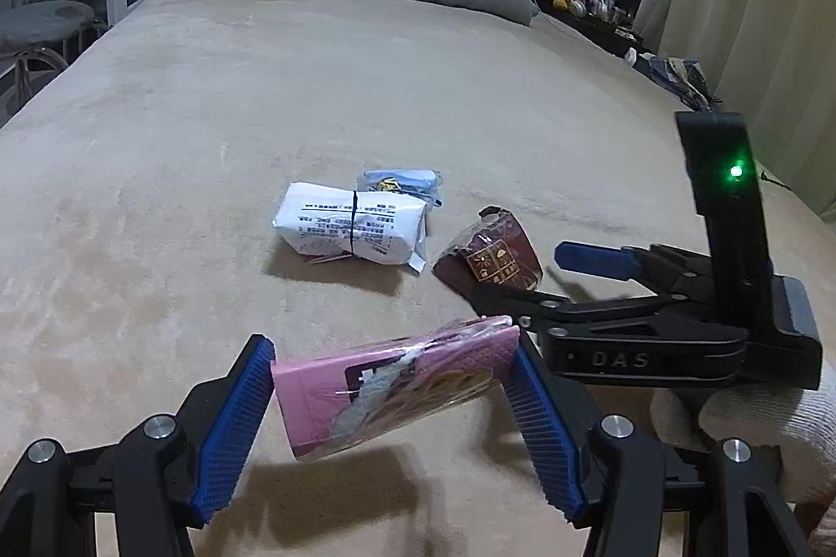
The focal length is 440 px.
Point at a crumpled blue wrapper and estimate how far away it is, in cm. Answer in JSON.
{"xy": [400, 182], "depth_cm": 25.4}
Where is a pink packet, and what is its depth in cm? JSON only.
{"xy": [396, 394], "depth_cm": 9.8}
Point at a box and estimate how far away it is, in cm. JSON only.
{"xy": [487, 252], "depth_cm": 24.8}
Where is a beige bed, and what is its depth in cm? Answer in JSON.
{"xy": [105, 256], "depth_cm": 20.6}
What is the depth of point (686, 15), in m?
1.474
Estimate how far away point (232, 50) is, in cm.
48.0
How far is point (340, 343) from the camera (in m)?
0.209
